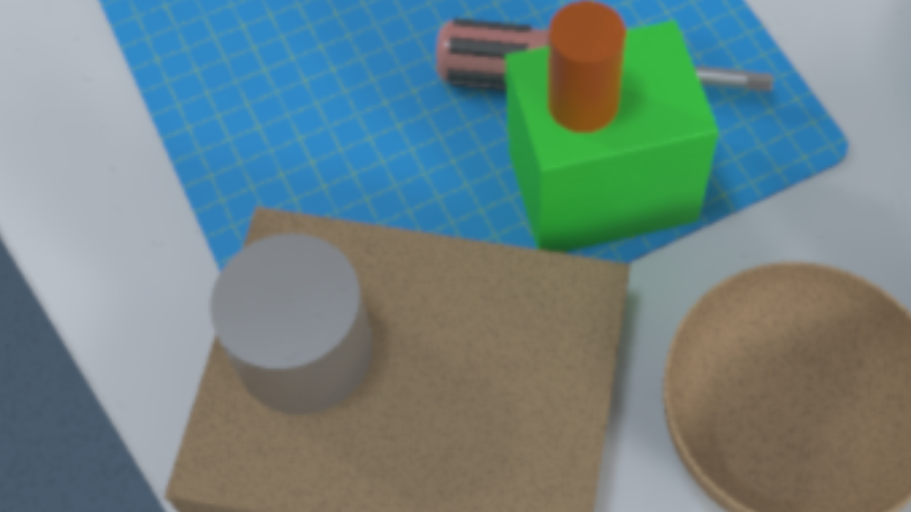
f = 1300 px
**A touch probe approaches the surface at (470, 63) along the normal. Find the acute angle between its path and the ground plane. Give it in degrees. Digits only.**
37

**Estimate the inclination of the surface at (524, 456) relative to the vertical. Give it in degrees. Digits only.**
90

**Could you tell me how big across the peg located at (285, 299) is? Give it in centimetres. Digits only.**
4.6

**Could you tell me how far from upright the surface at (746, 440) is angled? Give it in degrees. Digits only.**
90

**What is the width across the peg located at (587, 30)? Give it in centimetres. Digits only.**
2.4

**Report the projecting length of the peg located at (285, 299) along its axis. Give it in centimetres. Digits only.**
4.0

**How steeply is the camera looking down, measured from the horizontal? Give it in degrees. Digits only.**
63

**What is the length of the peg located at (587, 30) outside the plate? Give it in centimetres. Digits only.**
4.0

